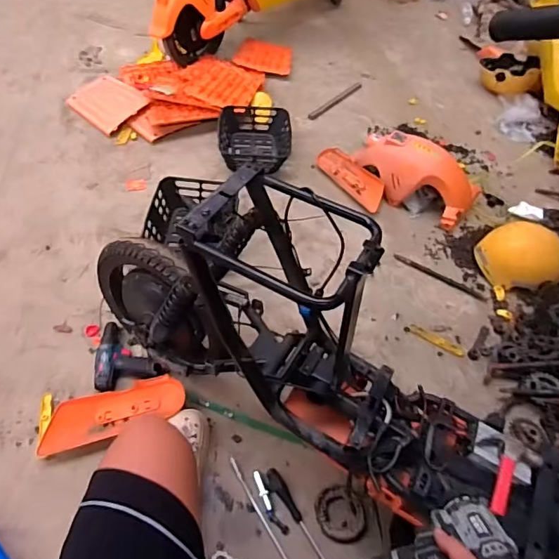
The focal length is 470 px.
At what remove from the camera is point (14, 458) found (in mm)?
1085

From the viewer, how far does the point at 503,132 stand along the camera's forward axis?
2508 mm

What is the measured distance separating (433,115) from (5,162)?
1995 millimetres

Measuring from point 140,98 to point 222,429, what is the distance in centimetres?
155.1

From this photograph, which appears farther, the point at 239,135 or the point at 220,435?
the point at 239,135

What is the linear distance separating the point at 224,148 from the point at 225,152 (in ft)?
0.066

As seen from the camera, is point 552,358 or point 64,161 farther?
point 64,161

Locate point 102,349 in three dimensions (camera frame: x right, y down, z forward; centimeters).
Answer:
(-48.2, 18.8, 124.7)

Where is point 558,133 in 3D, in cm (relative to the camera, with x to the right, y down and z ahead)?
(135.6, -72.4, 241.4)

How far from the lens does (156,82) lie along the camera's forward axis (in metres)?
2.179

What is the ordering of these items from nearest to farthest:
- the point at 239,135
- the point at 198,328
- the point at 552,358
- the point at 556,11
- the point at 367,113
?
the point at 556,11 < the point at 198,328 < the point at 552,358 < the point at 239,135 < the point at 367,113

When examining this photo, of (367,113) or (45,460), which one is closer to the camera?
(45,460)

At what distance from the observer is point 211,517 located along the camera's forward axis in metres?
1.082

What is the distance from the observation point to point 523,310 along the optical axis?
1656mm

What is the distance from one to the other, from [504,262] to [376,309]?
50.6 centimetres

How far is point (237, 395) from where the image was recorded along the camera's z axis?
4.144 ft

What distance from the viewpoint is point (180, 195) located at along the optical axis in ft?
5.414

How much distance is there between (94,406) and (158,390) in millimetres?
163

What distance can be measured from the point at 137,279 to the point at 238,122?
48.70 inches

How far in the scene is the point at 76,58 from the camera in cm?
243.0

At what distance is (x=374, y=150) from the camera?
185.5 cm

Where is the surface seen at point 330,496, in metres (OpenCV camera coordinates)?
(0.110, 0.491, 1.137)

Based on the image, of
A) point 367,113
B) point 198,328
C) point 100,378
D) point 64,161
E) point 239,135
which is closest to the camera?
point 198,328
